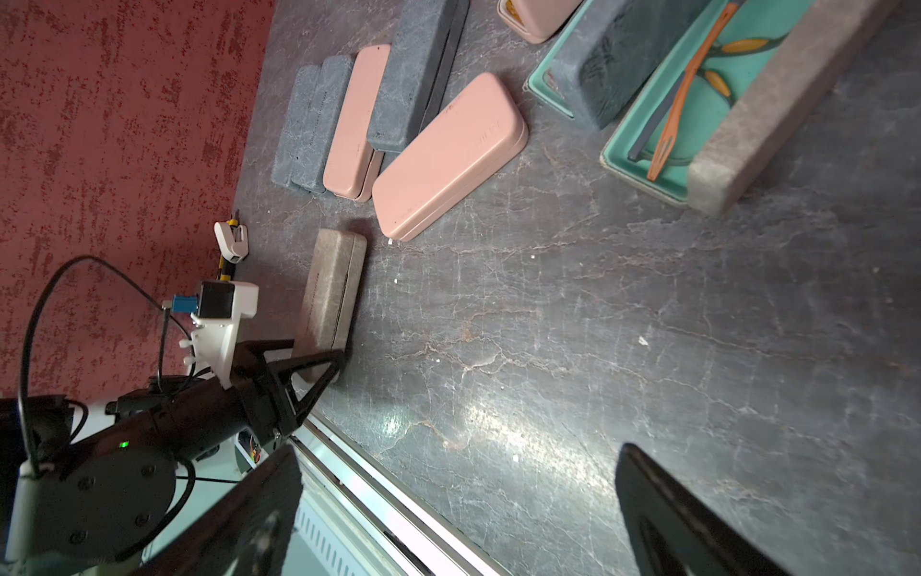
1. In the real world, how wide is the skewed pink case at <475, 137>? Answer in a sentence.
A gripper closing on the skewed pink case at <475, 137> needs an opening of about 7.4 cm.
